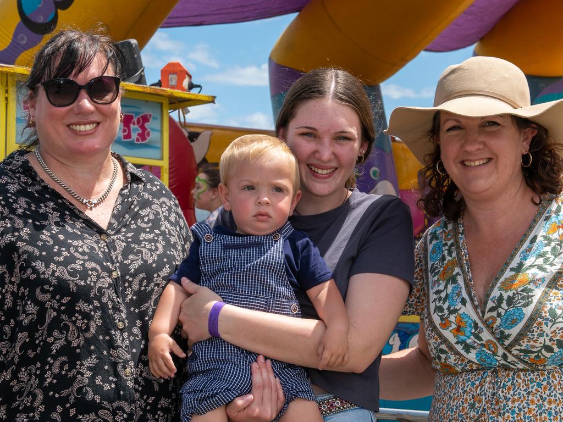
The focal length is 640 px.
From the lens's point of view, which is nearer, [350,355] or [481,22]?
[350,355]

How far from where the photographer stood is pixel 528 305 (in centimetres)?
219

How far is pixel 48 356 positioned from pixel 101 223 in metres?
0.46

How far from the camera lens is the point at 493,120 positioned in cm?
234

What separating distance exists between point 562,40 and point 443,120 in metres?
6.45

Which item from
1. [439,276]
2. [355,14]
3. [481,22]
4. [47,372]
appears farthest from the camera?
[481,22]

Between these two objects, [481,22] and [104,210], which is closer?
[104,210]

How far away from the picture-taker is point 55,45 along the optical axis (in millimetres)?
2188

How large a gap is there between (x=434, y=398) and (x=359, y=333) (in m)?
0.69

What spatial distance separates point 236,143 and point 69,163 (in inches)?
22.8

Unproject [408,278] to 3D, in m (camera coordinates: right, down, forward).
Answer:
(0.43, 0.23, 2.19)

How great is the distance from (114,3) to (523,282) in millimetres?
4183

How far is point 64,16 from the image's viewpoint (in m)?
5.11

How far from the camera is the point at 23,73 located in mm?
4234

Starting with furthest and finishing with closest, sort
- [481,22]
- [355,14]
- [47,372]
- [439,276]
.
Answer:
[481,22] > [355,14] > [439,276] > [47,372]

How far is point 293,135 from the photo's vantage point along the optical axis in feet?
7.77

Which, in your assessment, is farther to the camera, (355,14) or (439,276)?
(355,14)

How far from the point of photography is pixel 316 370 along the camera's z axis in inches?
85.8

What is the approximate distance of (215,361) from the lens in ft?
6.83

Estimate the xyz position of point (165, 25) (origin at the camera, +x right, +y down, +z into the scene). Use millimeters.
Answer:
(-1589, -2536, 8758)

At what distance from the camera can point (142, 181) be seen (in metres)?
2.42

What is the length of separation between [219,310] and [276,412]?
370mm

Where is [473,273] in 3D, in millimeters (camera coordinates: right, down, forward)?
(719, 234, 2398)
